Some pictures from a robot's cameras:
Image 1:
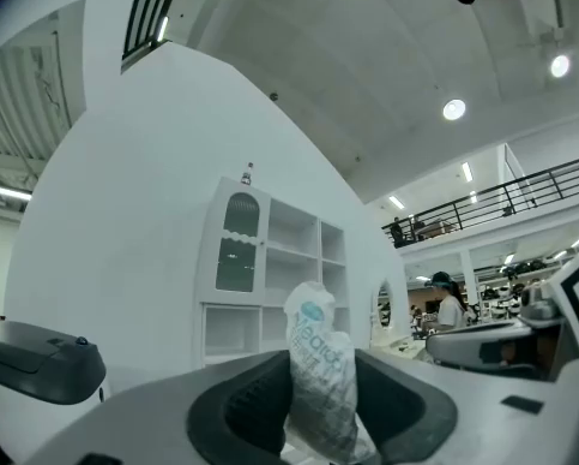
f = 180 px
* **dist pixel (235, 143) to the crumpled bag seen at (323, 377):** 5.4 ft.
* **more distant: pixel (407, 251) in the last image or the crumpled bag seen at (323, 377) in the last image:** Pixel (407, 251) in the last image.
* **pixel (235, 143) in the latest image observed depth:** 4.7 ft.
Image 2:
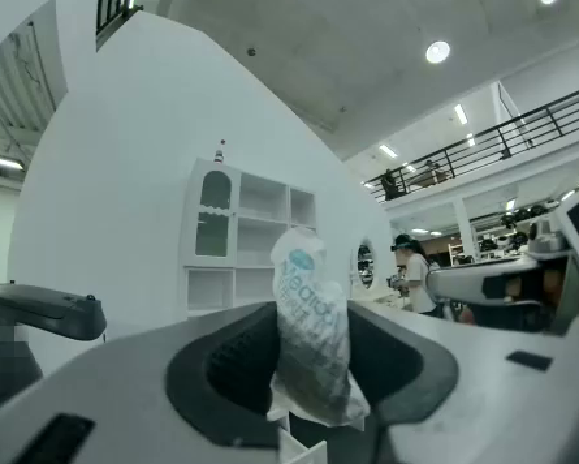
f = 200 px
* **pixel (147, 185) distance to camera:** 3.8 ft.
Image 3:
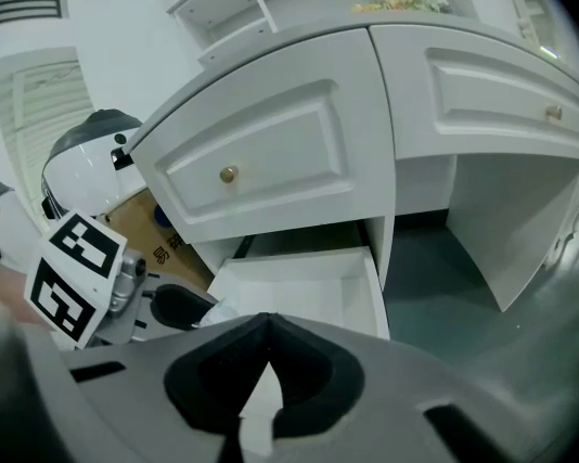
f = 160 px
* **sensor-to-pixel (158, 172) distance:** 0.7 ft.
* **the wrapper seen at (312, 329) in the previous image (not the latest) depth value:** 0.3 ft.
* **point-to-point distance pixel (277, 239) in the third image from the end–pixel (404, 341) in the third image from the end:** 6.4 ft.
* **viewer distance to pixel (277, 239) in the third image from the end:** 4.5 ft.
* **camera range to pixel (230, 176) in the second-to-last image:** 4.1 ft.
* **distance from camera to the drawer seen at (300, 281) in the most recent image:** 1.3 ft.
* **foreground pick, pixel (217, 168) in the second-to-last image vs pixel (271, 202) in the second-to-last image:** Pixel (217, 168) in the second-to-last image.
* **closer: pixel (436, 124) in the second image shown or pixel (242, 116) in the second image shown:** Pixel (242, 116) in the second image shown.
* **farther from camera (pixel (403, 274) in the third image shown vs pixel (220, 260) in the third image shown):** Pixel (403, 274) in the third image shown.
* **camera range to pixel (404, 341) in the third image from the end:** 5.4 ft.
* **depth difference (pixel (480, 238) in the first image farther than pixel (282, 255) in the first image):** 5.0 ft.
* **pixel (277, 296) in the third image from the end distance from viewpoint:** 3.9 ft.
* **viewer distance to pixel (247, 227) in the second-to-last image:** 5.0 ft.
